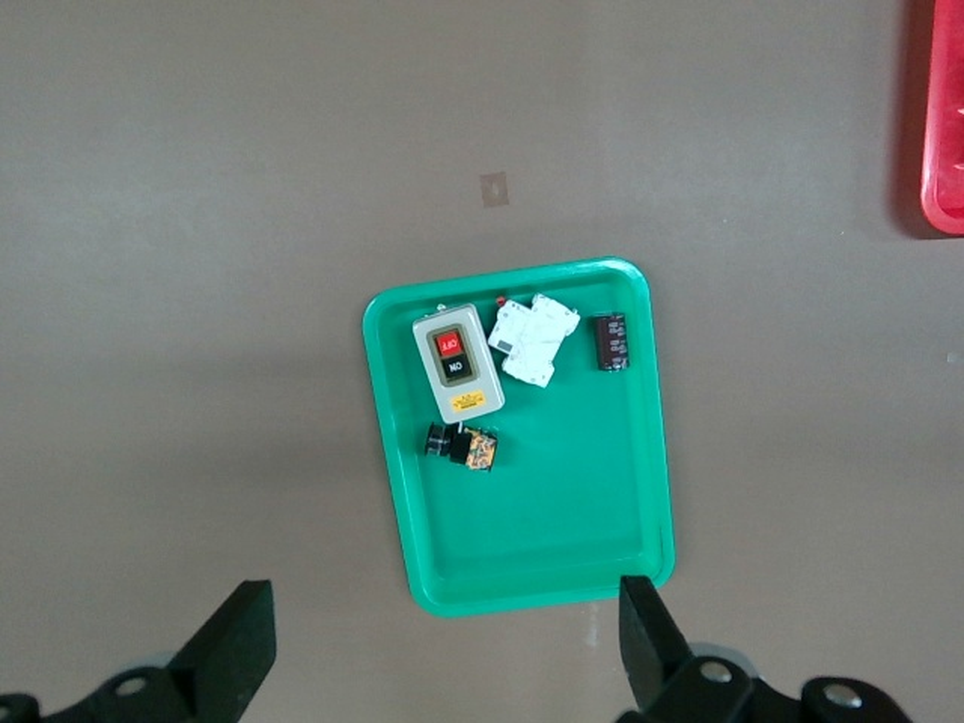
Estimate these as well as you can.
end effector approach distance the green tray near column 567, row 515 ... 42cm
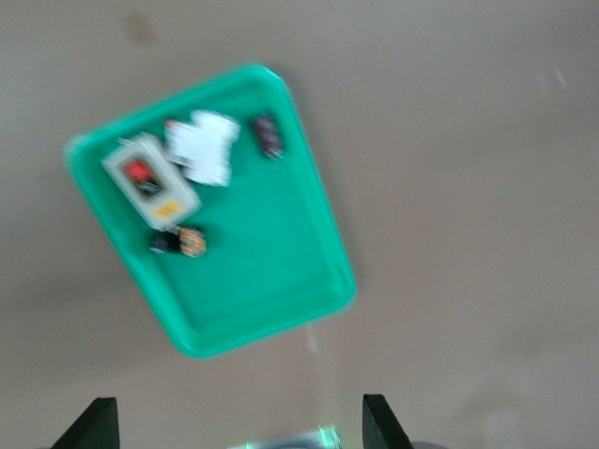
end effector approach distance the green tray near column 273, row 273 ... 40cm
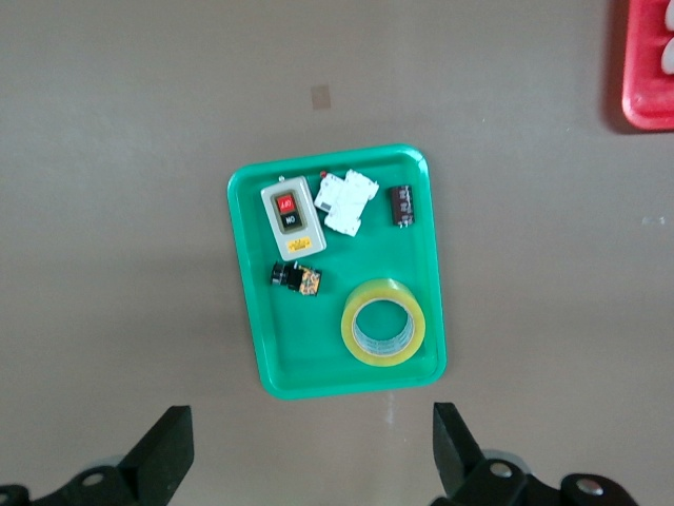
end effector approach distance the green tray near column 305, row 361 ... 42cm
